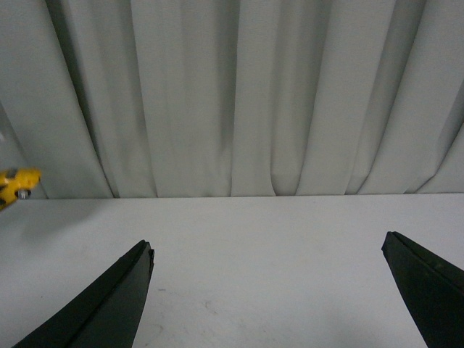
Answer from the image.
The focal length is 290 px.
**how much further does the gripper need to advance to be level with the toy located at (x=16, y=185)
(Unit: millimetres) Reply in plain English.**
Ignoring sideways offset, the toy located at (x=16, y=185) is ahead of the fingertips along the gripper's pointing direction by 236 mm.

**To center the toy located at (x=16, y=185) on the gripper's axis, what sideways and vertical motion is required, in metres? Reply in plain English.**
The in-plane displacement from the gripper axis to the toy located at (x=16, y=185) amounts to 0.287 m left and 0.124 m down.

